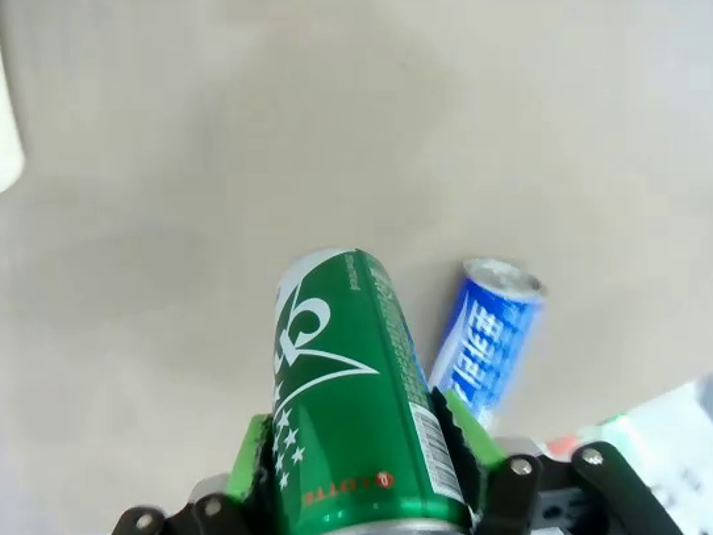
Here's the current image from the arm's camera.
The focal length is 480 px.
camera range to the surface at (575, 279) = 33.5 cm.
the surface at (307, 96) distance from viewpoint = 24.4 cm.
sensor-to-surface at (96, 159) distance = 23.5 cm.
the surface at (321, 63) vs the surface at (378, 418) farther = The surface at (321, 63).
